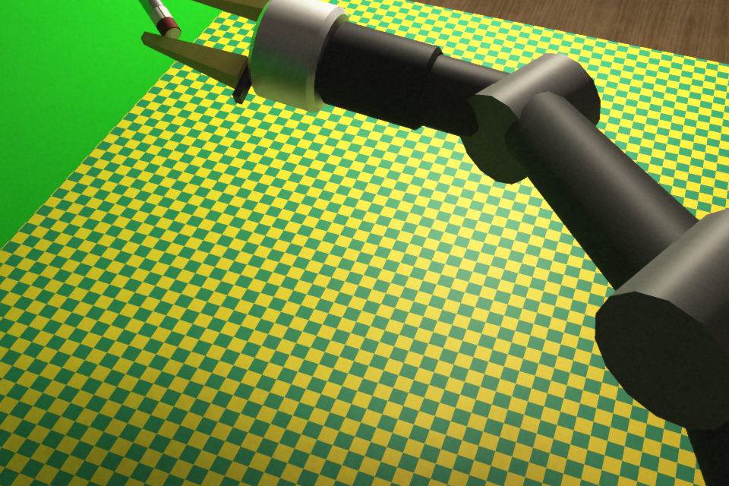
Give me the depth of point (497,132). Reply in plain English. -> Estimated at 21.4 inches.
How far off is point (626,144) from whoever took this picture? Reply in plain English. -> Estimated at 32.9 inches.
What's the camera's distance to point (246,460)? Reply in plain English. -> 23.4 inches or so.
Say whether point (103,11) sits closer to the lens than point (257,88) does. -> No.
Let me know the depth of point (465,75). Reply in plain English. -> Looks like 21.7 inches.
